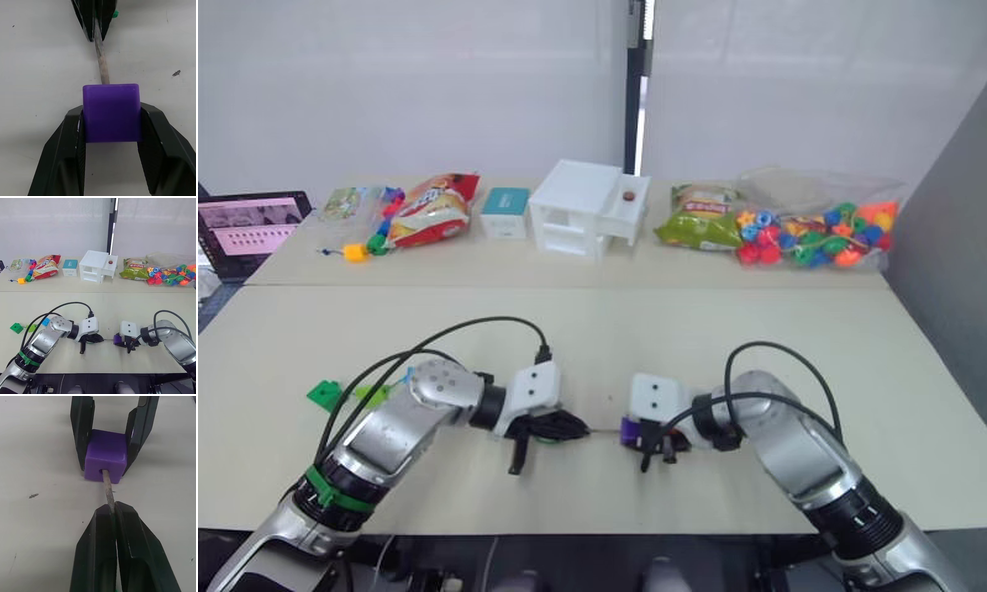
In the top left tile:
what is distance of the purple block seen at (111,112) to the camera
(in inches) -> 3.1
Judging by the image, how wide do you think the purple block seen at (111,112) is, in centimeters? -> 2.8
